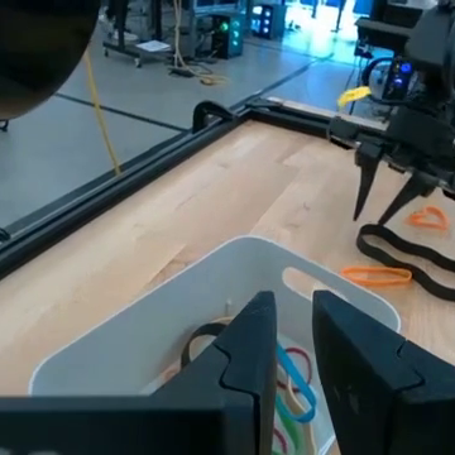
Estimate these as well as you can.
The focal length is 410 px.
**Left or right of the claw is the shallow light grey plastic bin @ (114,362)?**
left

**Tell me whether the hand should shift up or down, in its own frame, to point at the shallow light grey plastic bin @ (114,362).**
down

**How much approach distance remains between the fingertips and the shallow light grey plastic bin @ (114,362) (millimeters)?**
~112 mm

